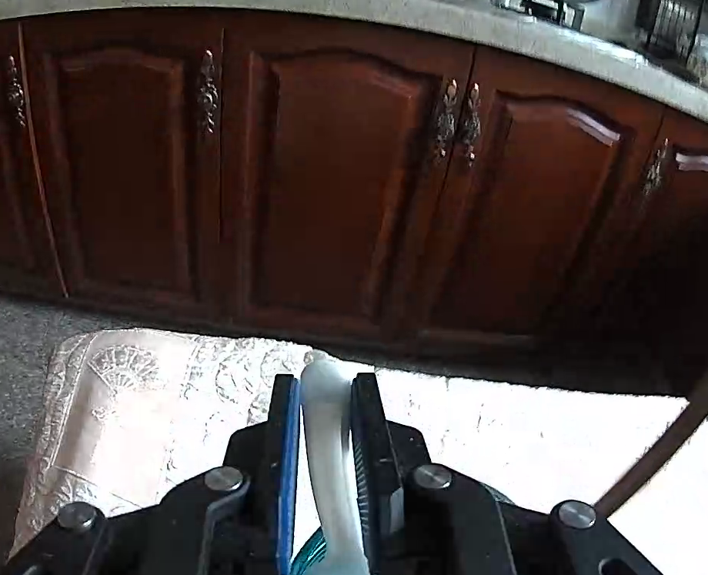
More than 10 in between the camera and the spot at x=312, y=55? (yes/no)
Yes.
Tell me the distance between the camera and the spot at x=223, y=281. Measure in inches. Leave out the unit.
38.9
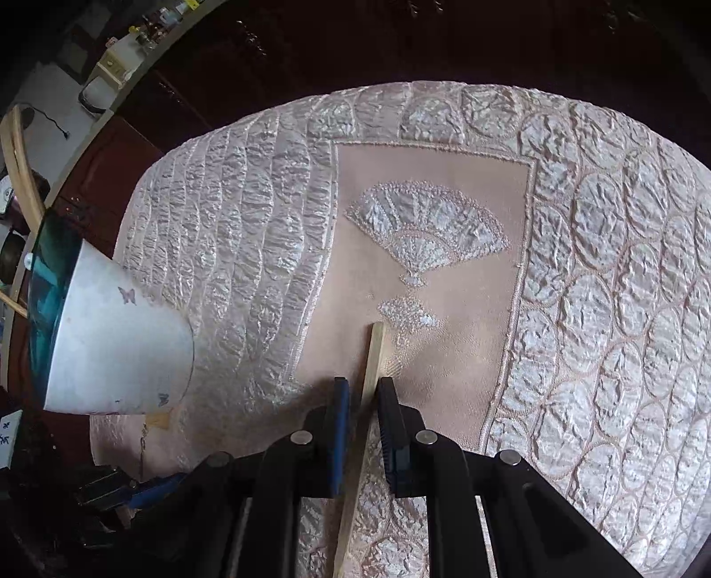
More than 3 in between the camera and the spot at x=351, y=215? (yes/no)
Yes.
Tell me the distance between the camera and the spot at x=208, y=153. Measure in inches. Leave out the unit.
6.9
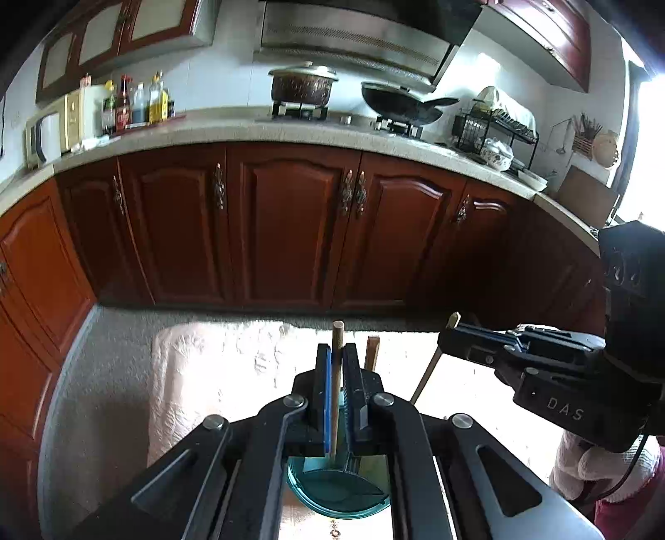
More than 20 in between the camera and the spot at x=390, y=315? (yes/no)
Yes.
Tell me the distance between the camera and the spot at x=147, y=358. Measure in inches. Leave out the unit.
32.9
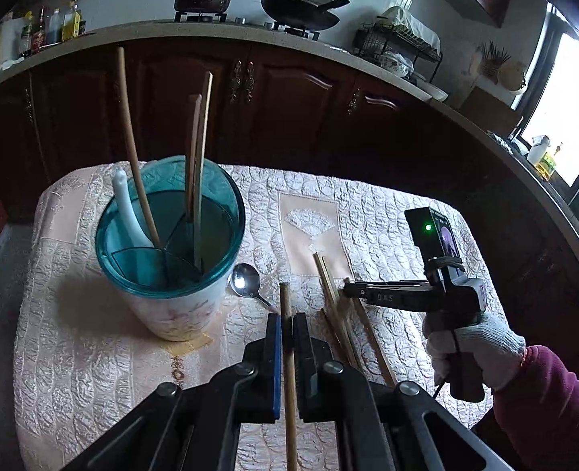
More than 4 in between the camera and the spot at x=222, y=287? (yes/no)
Yes.
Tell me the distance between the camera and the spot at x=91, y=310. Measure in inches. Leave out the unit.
7.9
